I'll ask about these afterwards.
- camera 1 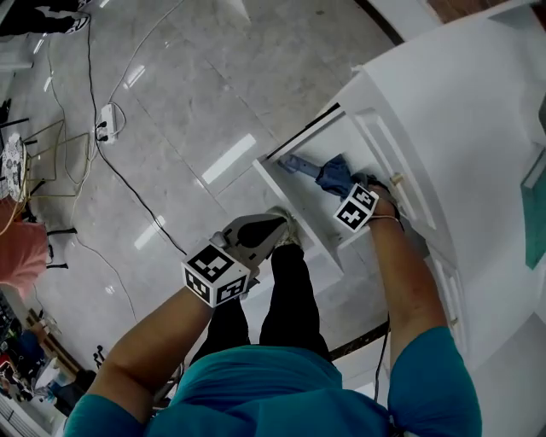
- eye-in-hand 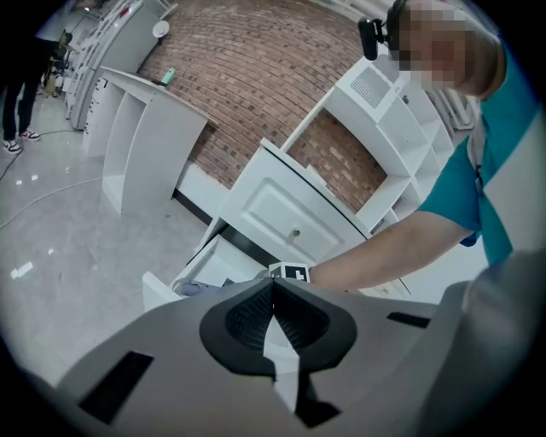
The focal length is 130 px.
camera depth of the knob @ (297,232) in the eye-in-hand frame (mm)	322
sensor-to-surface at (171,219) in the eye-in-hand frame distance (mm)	822
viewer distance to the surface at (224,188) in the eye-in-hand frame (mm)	995
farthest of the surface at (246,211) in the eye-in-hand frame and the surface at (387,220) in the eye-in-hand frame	surface at (387,220) in the eye-in-hand frame
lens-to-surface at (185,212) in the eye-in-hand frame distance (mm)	978
